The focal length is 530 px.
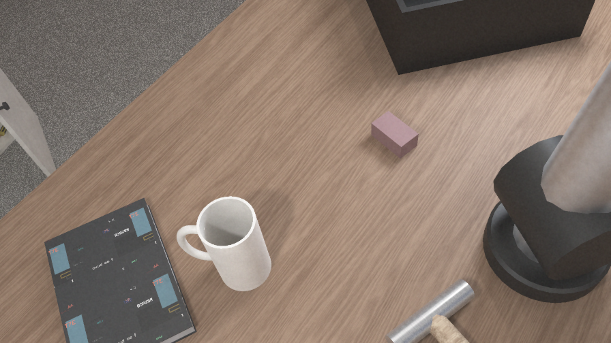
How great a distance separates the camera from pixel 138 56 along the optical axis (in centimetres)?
237.3

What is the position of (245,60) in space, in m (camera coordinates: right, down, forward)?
(-0.100, -0.186, 0.895)

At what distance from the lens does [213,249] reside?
569 millimetres

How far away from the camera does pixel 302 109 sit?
2.689 ft

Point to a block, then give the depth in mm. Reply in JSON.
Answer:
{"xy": [394, 134], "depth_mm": 740}

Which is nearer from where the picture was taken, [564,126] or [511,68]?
[564,126]

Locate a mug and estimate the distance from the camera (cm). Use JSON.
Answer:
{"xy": [226, 229], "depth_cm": 64.8}

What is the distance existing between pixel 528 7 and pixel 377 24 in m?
0.242

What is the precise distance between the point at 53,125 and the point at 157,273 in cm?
176.3

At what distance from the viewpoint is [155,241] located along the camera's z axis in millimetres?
685

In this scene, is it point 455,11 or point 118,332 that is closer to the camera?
point 118,332

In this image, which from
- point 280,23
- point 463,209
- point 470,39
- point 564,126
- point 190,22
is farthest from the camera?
point 190,22

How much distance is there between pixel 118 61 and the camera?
93.11 inches

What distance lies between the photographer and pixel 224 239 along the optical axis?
65.7cm

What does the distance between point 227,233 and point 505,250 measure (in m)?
0.329

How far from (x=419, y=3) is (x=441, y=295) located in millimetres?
547

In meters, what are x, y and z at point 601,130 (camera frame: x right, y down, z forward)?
(0.247, -0.034, 0.446)

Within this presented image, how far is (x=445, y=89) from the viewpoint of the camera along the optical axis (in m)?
0.814

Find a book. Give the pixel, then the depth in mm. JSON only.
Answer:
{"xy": [118, 281], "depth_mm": 657}

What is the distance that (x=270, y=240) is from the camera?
27.25 inches
